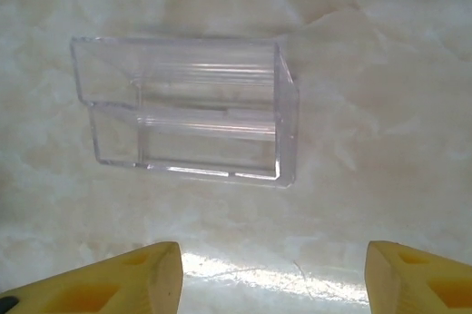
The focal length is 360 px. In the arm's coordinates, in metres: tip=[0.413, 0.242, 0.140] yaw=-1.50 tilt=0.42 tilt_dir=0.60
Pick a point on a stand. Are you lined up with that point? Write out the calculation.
Stand: pixel (191, 106)
Where the gripper would land: (318, 163)
Error right in the image ≈ -0.081 m
Error up in the image ≈ 0.034 m
Image right, in the arm's axes = (cos(yaw), sin(yaw)) = (cos(-1.50), sin(-1.50)) = (0.071, -0.997)
Image up, in the arm's axes = (-sin(yaw), cos(yaw)) = (0.997, 0.071)
Move = error right * image right + error up * image up = -0.081 * (0.071, -0.997) + 0.034 * (0.997, 0.071) = (0.028, 0.083) m
New position = tip + move = (0.413, 0.242) + (0.028, 0.083) = (0.441, 0.325) m
Length of the move = sqrt(0.028^2 + 0.083^2) = 0.088 m
Lined up (within 0.02 m)? 0.088 >= 0.02, so no
